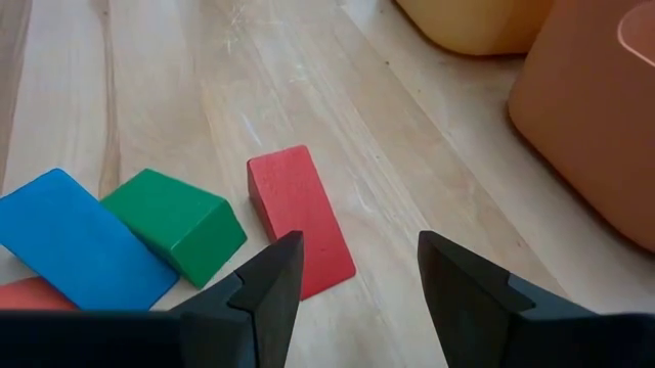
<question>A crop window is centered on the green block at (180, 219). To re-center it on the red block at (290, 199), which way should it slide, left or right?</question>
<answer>right</answer>
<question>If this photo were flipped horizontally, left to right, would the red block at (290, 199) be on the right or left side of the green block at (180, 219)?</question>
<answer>left</answer>
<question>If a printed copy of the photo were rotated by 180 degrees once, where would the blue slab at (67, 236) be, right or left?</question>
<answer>right</answer>
